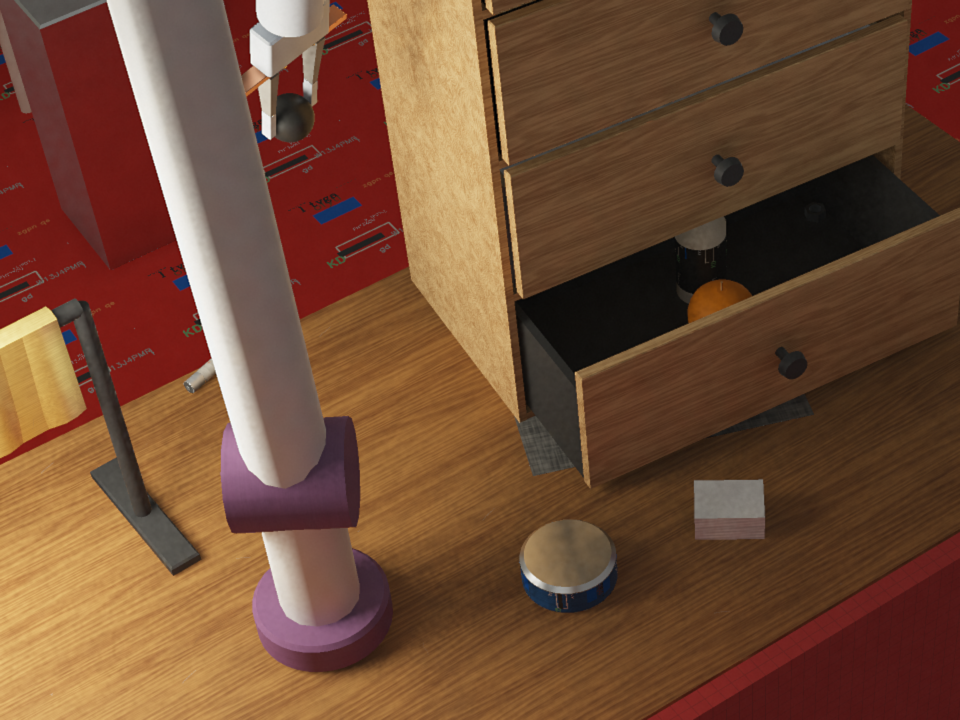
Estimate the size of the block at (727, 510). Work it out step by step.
True size ~ 6.1 cm
Opposite edges: (694, 510), (763, 510)
Size in the image = 763 - 694 = 69 px
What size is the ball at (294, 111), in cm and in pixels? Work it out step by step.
True size ~ 4.0 cm
Opposite edges: (293, 141), (296, 94)
Size in the image = sqrt((296 - 293)**2 + (141 - 94)**2) = 47 px
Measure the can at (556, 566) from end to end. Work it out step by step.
True size ~ 8.4 cm
Opposite edges: (520, 566), (616, 566)
Size in the image = 616 - 520 = 96 px
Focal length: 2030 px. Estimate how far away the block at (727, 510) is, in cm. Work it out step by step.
Depth = focal length * true size / size in the image = 2030 * 6.1 / 69 = 179.5 cm
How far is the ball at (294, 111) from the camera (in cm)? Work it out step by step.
Depth = focal length * true size / size in the image = 2030 * 4.0 / 47 = 172.8 cm
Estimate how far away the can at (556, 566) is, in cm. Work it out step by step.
Depth = focal length * true size / size in the image = 2030 * 8.4 / 96 = 177.6 cm
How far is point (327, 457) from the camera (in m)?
1.616
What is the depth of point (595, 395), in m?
1.784
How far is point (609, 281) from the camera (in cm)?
206.0
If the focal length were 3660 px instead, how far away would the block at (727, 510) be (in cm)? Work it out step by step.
Depth = focal length * true size / size in the image = 3660 * 6.1 / 69 = 323.6 cm
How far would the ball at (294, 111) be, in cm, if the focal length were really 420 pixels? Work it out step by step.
Depth = focal length * true size / size in the image = 420 * 4.0 / 47 = 35.7 cm
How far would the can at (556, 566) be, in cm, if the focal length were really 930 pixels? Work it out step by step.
Depth = focal length * true size / size in the image = 930 * 8.4 / 96 = 81.4 cm
